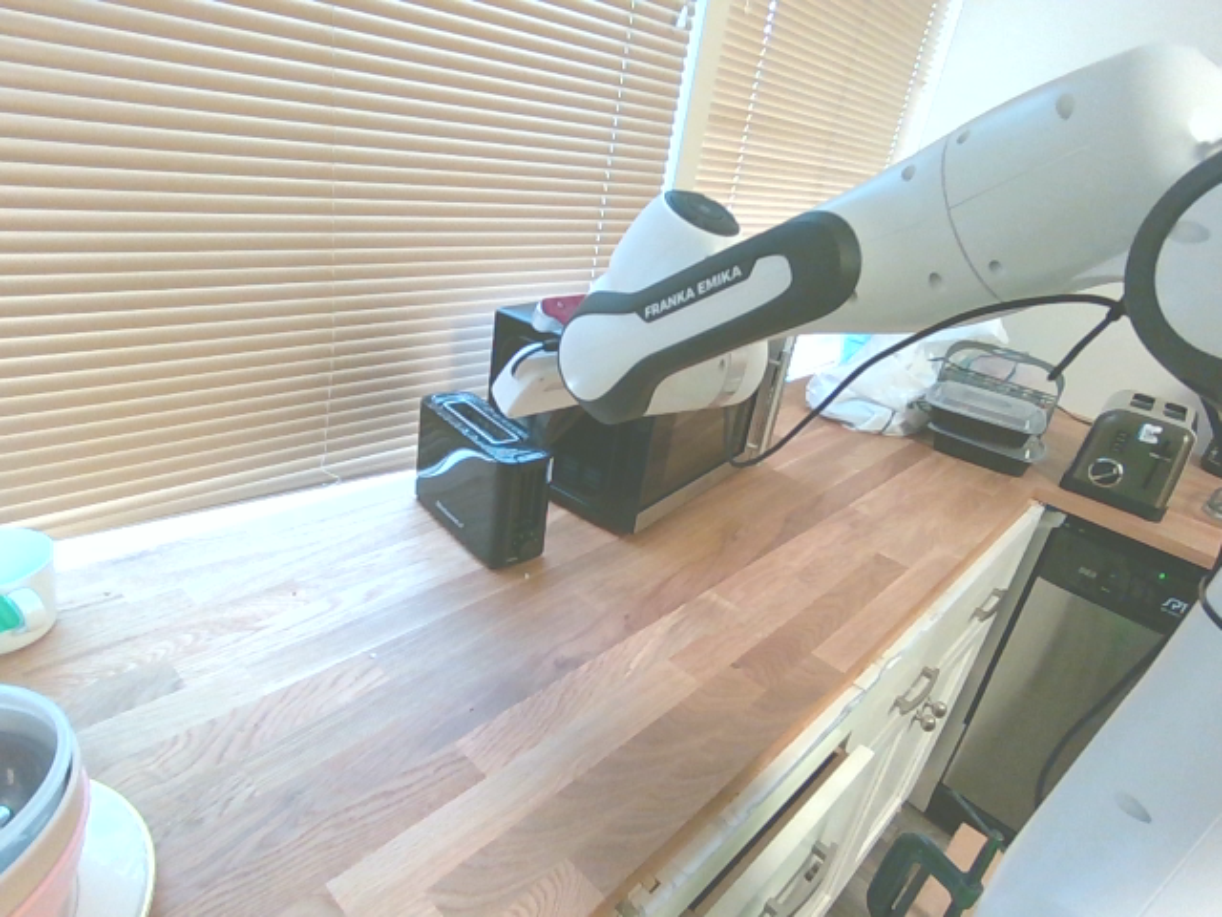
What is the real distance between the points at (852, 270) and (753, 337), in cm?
7.2
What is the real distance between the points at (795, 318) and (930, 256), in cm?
7.9
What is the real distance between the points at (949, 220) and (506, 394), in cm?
42.0
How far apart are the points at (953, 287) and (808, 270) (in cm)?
7.9
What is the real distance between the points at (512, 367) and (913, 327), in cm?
35.7
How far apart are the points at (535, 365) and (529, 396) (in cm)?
3.7
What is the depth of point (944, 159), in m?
0.410
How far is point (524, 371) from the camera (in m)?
0.692
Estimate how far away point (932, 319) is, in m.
0.446
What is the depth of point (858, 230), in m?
0.431
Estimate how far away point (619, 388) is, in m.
0.546
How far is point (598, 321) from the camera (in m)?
0.550
